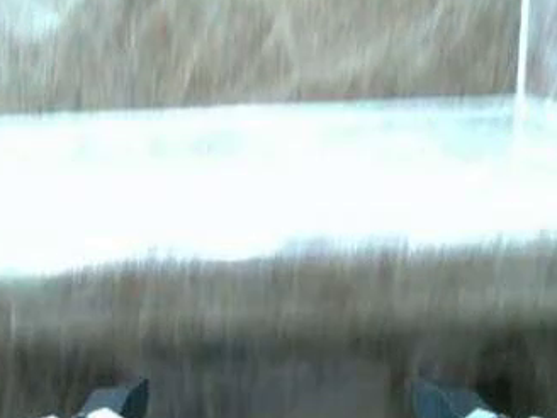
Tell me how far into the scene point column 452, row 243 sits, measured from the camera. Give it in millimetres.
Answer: Close to 252 millimetres.
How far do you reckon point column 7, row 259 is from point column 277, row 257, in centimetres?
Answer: It comes to 11.9 centimetres.
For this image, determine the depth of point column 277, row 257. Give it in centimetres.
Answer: About 24.7 centimetres from the camera.
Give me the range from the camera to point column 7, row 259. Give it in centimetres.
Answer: Depth: 23.8 centimetres.
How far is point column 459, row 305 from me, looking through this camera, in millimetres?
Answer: Point column 459, row 305 sits about 254 millimetres away.
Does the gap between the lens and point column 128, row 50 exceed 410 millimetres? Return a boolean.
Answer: True
